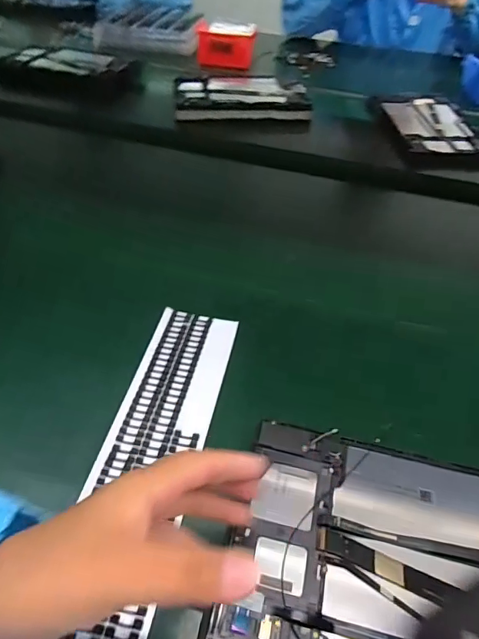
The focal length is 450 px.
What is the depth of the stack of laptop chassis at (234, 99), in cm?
83.5
